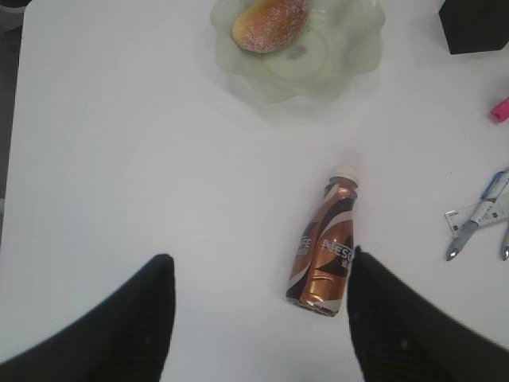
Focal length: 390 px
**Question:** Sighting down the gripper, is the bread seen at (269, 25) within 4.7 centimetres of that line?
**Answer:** No

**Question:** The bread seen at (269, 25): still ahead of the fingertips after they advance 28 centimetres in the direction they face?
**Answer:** Yes

